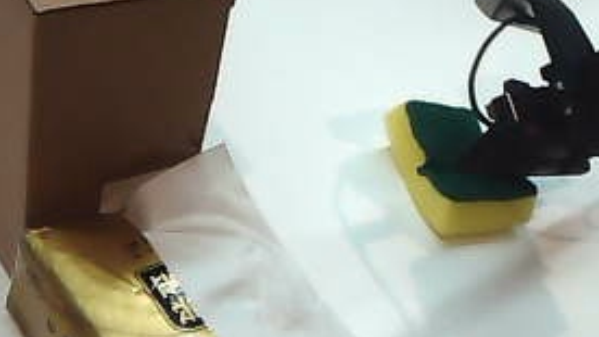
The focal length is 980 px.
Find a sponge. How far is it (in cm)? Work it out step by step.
Position in the image: (428, 135)
Endpoints: (398, 107), (503, 232)
Apparent size = √((503 − 398)² + (232 − 107)²) = 163 px
Actual size ≈ 10.6 cm
Distance from the camera = focal length × actual size / apparent size = 980 × 10.6 / 163 = 63.7 cm
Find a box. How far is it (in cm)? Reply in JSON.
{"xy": [42, 16], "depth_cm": 38.1}
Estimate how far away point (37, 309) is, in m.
0.446
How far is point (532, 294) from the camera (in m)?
0.609
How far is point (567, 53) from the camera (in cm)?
61.3
